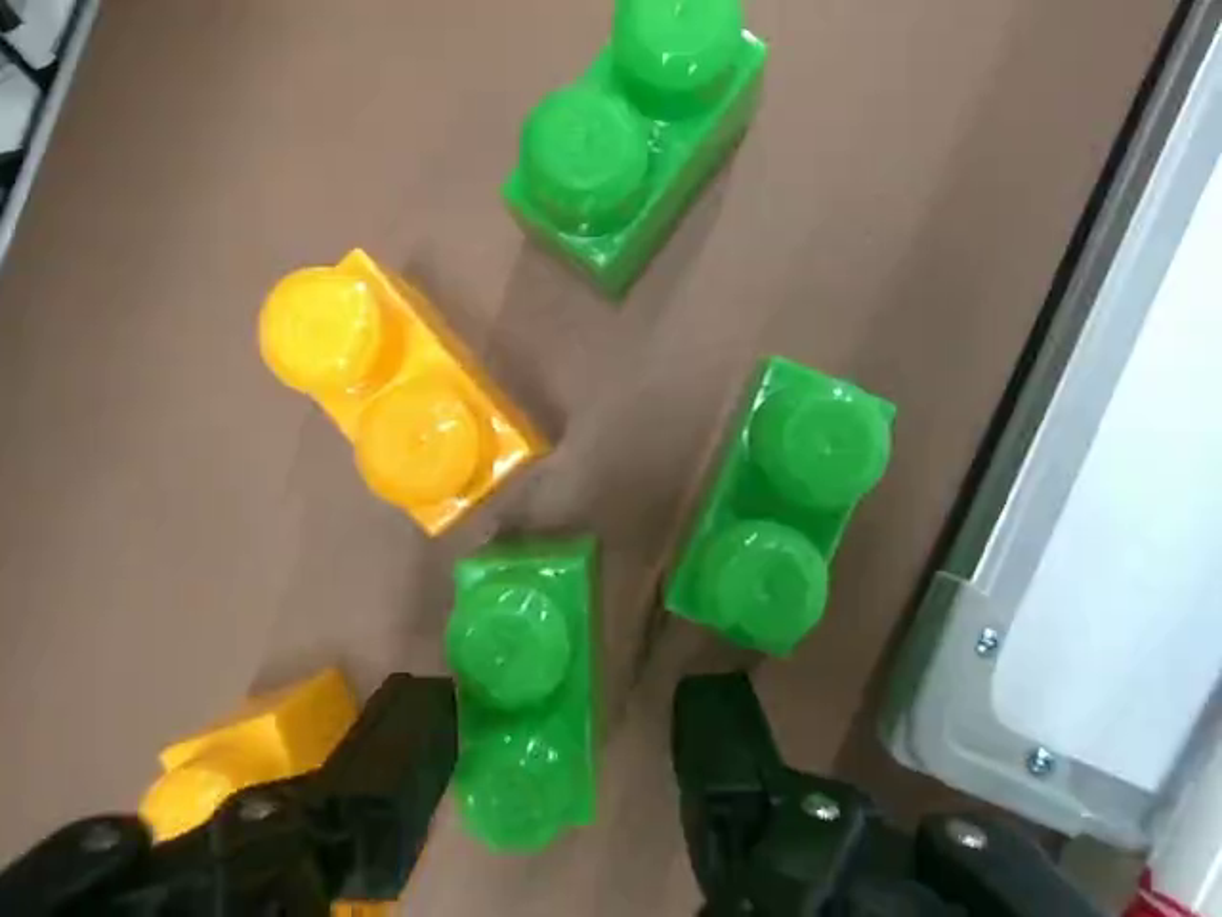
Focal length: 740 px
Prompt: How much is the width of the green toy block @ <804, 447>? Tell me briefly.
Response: For the green toy block @ <804, 447>, the width is 30 mm.

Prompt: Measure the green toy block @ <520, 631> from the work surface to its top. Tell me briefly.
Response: The green toy block @ <520, 631> stands 55 mm high.

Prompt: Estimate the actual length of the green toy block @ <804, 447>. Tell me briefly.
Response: The actual length of the green toy block @ <804, 447> is close to 56 mm.

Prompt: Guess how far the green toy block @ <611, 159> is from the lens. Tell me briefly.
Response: The distance from the camera to the green toy block @ <611, 159> is 147 mm.

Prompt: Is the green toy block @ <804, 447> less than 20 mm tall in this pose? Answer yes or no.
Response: no

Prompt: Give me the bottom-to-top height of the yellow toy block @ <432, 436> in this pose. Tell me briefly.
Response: As it sits, the yellow toy block @ <432, 436> is 55 mm tall.

